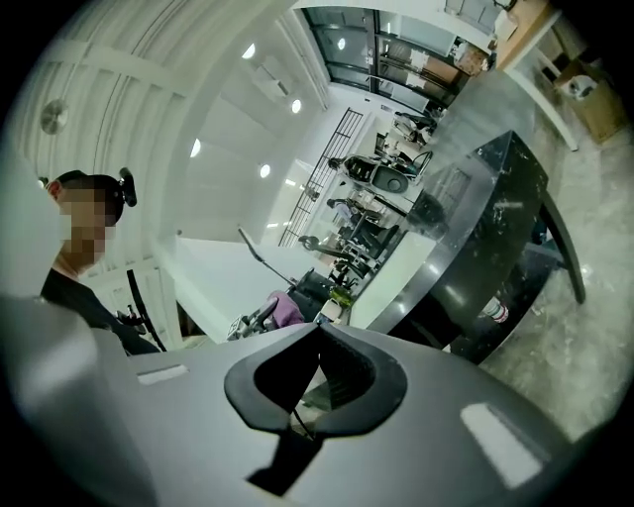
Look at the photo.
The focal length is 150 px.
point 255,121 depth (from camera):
146.7 in
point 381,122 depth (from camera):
177.4 in
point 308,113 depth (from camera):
195.0 in
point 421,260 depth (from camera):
13.4 in
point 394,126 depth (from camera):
163.0 in
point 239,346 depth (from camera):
2.5 in
